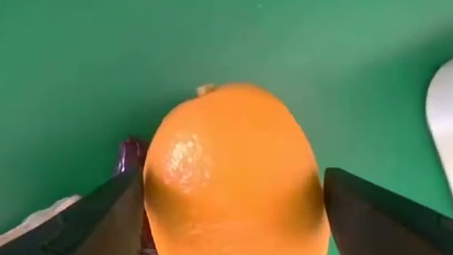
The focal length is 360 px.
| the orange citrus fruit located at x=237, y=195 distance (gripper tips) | 16 millimetres |
